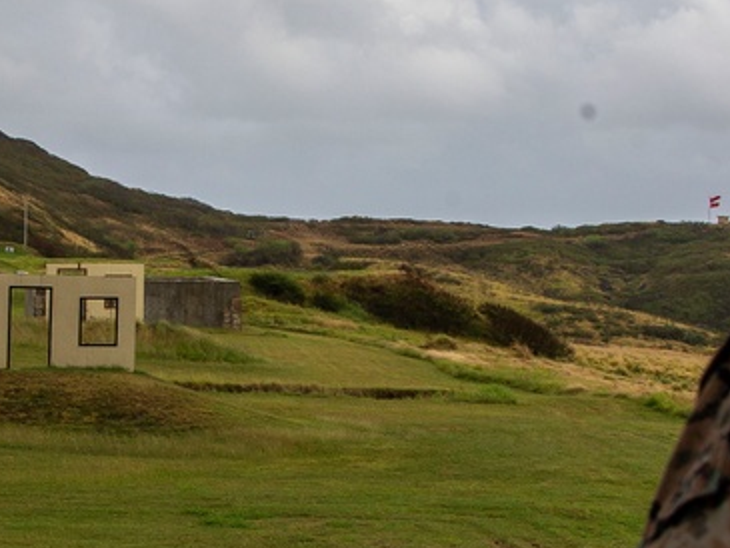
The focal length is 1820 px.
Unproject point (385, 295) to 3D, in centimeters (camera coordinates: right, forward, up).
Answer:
(60, 5411, -63)

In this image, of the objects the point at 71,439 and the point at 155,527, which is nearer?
the point at 155,527

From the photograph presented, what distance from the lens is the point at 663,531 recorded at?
209cm

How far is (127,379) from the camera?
28037 millimetres

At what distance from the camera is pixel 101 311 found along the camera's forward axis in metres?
31.2

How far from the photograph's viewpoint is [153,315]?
1666 inches

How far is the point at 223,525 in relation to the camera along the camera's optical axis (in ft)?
63.5

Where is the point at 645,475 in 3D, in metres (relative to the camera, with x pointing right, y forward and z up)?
(3.82, 24.63, -2.75)

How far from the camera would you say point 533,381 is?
36.2 metres

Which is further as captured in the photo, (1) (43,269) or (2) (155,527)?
(1) (43,269)

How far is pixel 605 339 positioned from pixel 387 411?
46169 millimetres

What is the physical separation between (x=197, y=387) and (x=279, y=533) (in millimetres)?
11761

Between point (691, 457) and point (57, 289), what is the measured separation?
2829 centimetres

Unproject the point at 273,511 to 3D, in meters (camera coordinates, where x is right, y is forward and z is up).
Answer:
(-1.00, 20.11, -2.61)

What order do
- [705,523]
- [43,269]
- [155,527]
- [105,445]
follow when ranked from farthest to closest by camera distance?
[43,269] → [105,445] → [155,527] → [705,523]

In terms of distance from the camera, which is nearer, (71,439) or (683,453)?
(683,453)

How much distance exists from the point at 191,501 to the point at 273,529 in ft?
6.45

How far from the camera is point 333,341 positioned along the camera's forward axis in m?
41.8

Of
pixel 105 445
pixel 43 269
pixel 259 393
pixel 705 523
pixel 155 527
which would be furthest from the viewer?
pixel 43 269

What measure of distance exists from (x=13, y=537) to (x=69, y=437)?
7292mm

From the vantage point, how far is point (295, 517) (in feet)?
65.1

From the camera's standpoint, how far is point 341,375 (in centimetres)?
3460

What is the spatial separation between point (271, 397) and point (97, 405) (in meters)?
4.22
